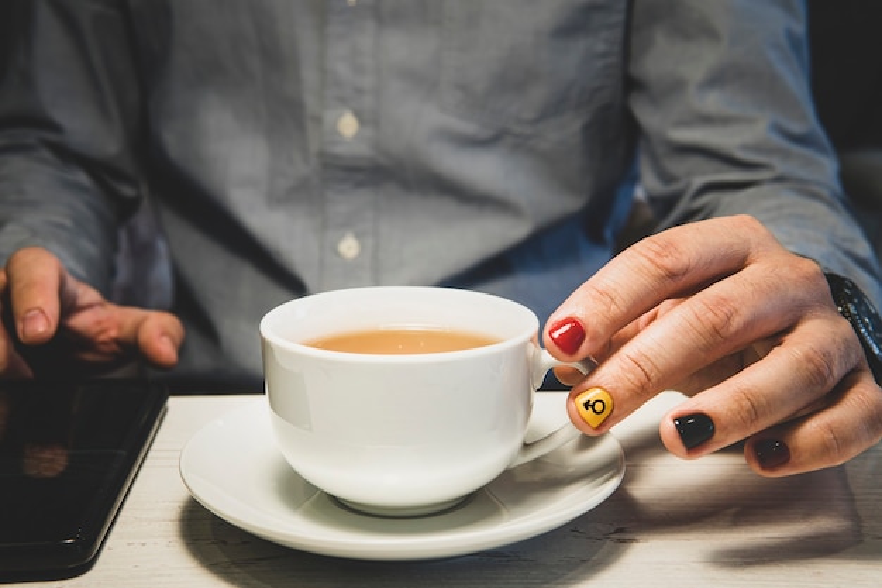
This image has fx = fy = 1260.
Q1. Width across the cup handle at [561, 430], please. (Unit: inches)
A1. 1.0 inches

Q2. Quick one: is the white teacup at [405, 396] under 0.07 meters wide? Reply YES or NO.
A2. NO

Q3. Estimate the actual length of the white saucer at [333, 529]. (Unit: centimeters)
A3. 14.8 centimeters

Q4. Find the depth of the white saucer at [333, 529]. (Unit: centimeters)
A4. 42.8 centimeters

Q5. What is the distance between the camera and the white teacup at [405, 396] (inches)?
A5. 16.2 inches

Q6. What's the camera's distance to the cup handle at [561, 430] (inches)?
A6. 18.3 inches

